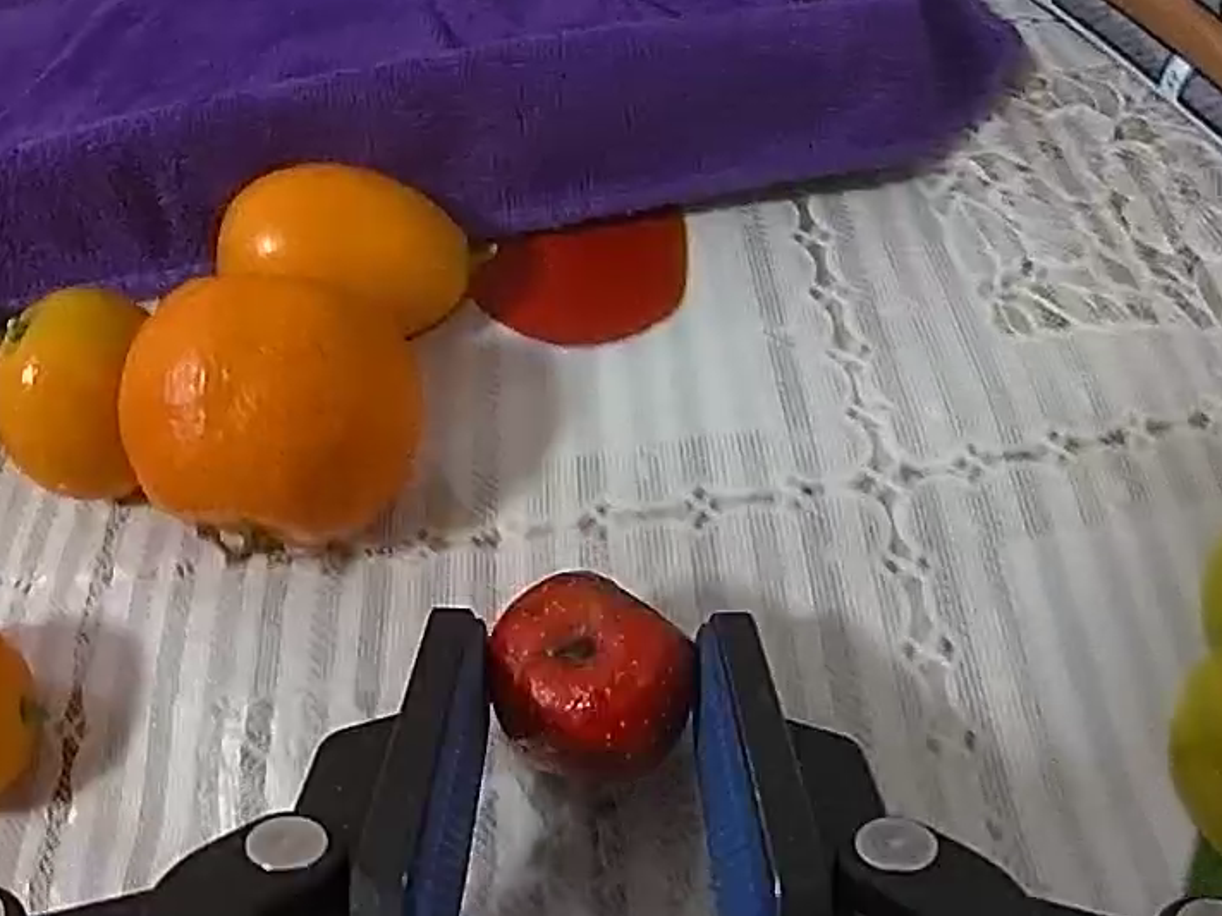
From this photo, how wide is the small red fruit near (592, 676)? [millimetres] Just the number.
23
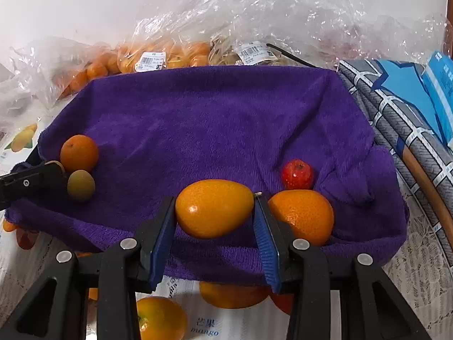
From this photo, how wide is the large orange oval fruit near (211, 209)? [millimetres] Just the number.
39
